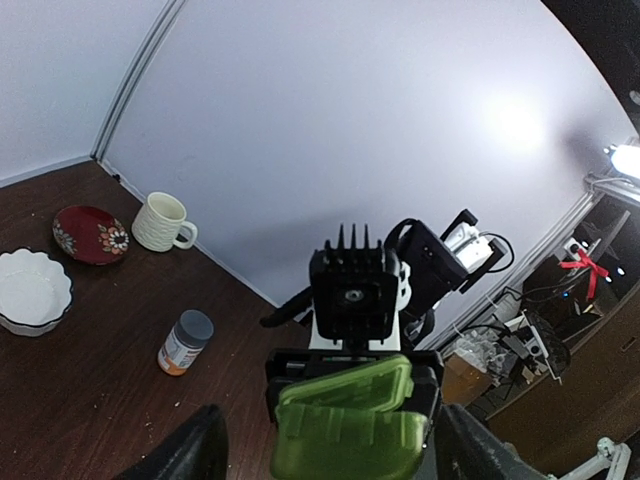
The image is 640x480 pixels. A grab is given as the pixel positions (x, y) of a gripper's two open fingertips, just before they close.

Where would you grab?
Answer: [[169, 321], [209, 350]]

